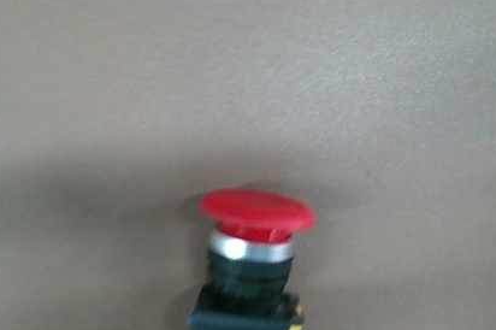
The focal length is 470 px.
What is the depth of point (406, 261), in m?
0.18
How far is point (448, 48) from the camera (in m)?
0.17
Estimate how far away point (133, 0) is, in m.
0.16
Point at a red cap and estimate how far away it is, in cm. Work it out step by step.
Pixel: (252, 214)
Edges: (200, 208), (313, 224)
Apparent span = √((313 − 200)² + (224 − 208)²) = 114 px
Physical span ≈ 3.8 cm
Depth = focal length × physical span / apparent span = 470 × 3.8 / 114 = 15.7 cm
